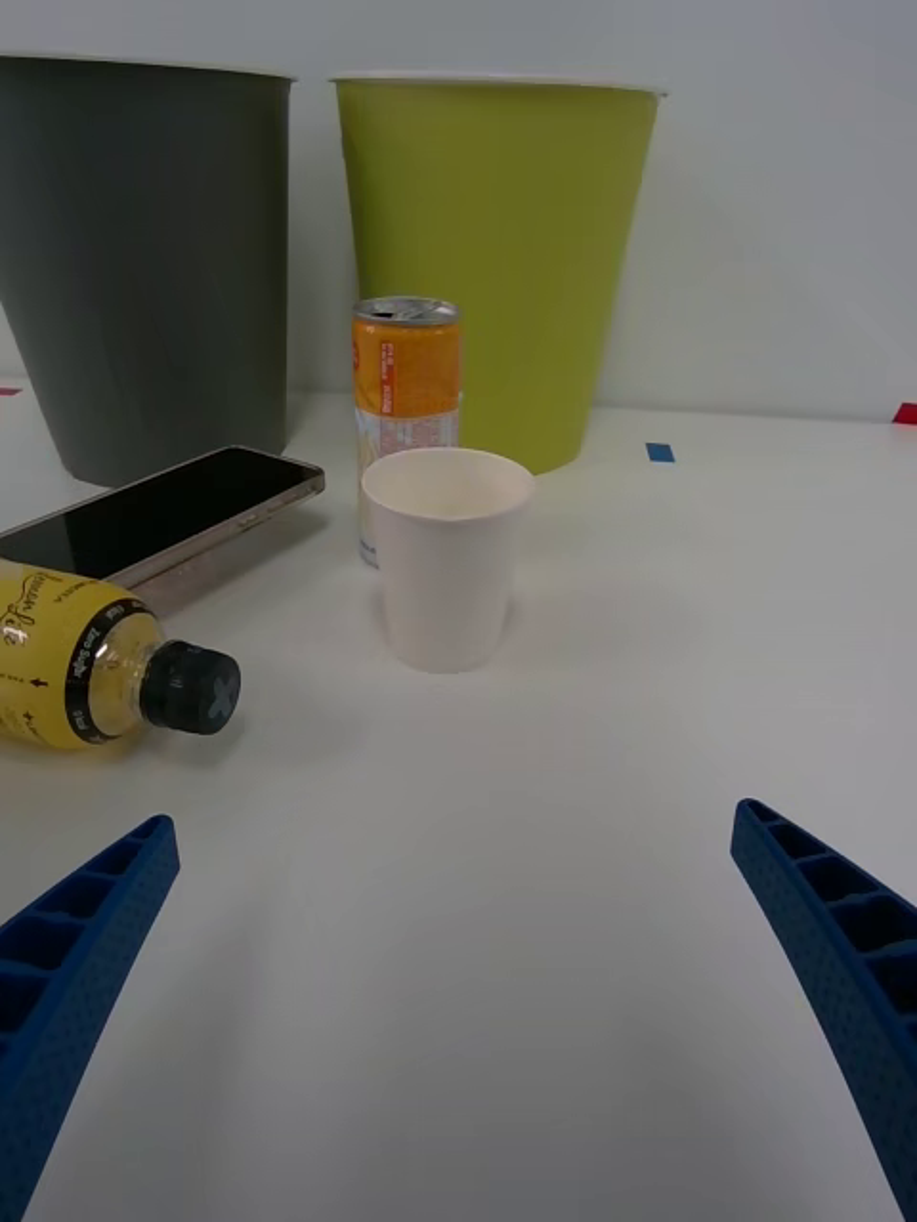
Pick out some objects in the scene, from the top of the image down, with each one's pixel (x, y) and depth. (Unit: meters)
- green trash bin: [507, 201]; 0.411 m
- dark gray trash bin: [144, 207]; 0.385 m
- orange beverage can: [407, 365]; 0.343 m
- white paper cup: [444, 522]; 0.284 m
- black smartphone: [130, 535]; 0.344 m
- yellow plastic bottle: [85, 661]; 0.248 m

